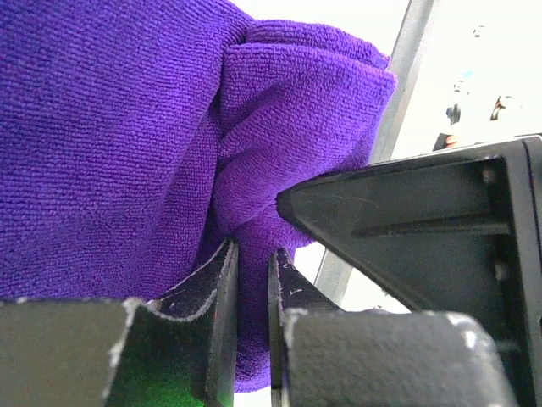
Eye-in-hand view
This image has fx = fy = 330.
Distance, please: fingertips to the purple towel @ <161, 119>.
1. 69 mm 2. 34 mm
1.
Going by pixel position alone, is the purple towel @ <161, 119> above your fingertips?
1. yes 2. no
1.
